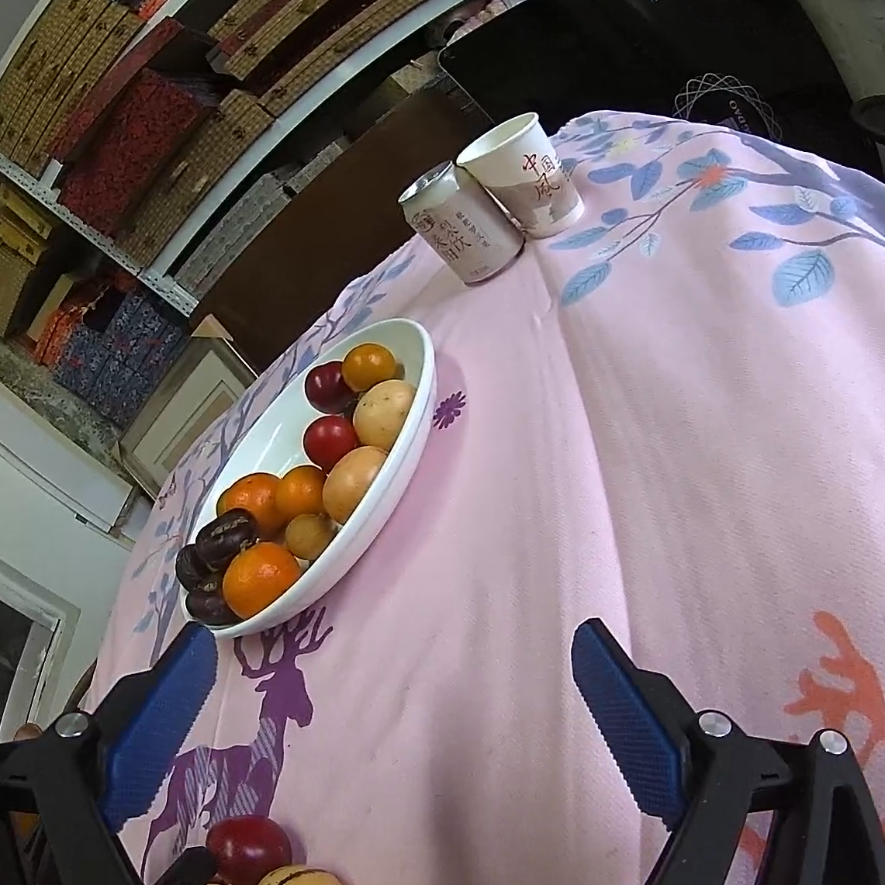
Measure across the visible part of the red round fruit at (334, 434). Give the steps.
Physical span ≈ 3.1 cm
Edge pixels: (308, 457), (350, 421)
Span in pixels = √((350 - 308)² + (457 - 421)²) = 55 px
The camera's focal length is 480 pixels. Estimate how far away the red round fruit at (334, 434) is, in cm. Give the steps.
Depth = focal length × physical span / span in pixels = 480 × 3.1 / 55 = 27.1 cm
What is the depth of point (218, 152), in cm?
86.0
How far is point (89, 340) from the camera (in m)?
1.292
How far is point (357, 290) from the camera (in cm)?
56.2
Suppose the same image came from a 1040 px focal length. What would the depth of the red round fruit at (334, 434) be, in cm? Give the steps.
Depth = focal length × physical span / span in pixels = 1040 × 3.1 / 55 = 58.6 cm
